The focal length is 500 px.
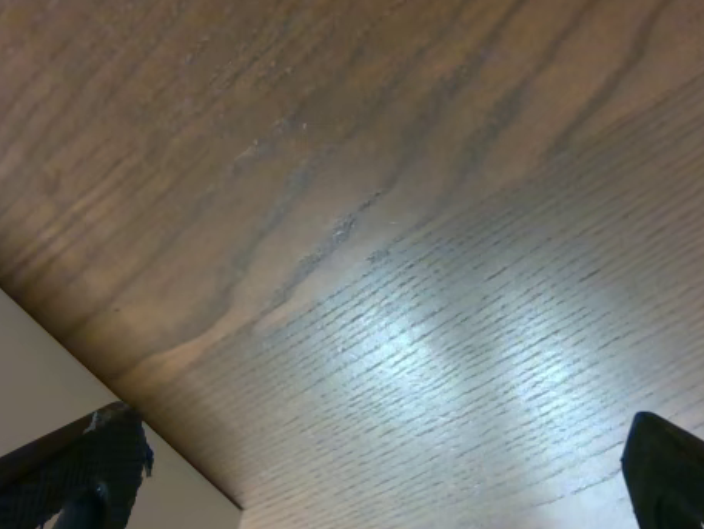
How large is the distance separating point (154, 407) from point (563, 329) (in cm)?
20.1

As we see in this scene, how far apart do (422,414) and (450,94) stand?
0.484 feet

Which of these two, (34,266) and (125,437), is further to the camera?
(34,266)

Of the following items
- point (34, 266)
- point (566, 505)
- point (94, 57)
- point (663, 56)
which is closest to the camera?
point (663, 56)

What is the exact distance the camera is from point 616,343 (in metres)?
0.213

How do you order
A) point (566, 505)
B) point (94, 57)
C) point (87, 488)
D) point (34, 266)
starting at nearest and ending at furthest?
1. point (87, 488)
2. point (94, 57)
3. point (34, 266)
4. point (566, 505)

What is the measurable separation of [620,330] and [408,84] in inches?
5.41

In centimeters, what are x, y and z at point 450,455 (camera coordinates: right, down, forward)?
(5.0, 9.7, 25.1)

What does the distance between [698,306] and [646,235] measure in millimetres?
43

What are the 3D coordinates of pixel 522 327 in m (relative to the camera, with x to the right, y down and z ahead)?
(0.075, 0.028, 0.214)

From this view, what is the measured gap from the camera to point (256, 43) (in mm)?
177

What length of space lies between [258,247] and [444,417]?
120 millimetres

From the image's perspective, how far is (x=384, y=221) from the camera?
0.200 meters

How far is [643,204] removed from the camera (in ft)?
0.609

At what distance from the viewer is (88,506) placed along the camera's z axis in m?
0.086

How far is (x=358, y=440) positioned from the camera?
0.252 metres

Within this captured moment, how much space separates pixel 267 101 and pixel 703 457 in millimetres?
166

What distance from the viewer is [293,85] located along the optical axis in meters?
0.181

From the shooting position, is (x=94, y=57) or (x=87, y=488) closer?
(x=87, y=488)

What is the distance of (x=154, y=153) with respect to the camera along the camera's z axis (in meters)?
0.198

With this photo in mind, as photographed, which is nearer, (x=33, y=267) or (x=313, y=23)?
(x=313, y=23)

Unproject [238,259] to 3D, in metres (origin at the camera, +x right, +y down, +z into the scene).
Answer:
(-0.048, -0.002, 0.215)

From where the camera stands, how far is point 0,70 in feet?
0.627
